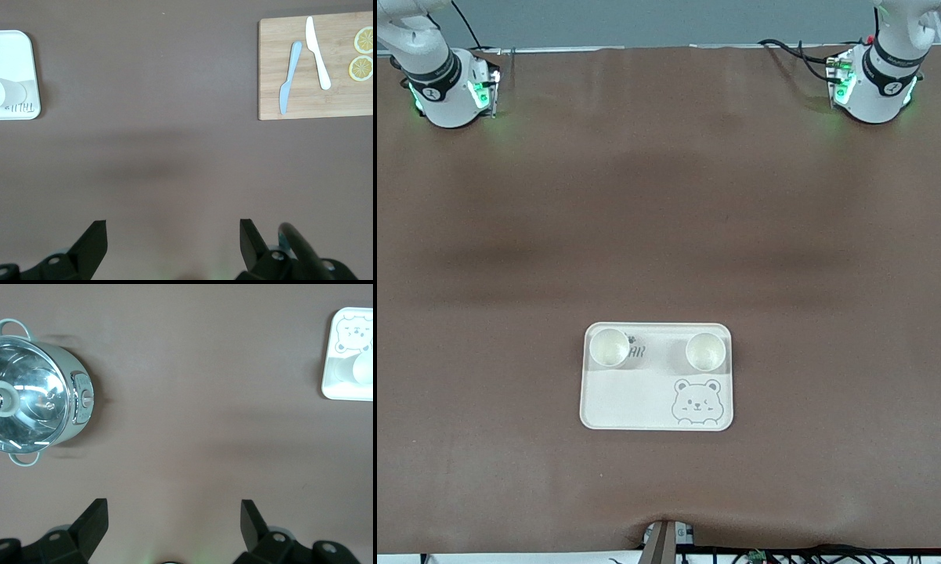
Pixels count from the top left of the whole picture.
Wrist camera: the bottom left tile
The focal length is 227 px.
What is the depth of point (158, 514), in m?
0.66
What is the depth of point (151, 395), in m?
0.59
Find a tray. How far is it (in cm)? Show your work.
Pixel: (333, 347)
Endpoints: (347, 307), (347, 400)
Span in pixels = 400 - 307 = 93 px
Real span ≈ 22.5 cm
Depth = focal length × real span / span in pixels = 227 × 22.5 / 93 = 54.9 cm
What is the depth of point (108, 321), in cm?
56.1
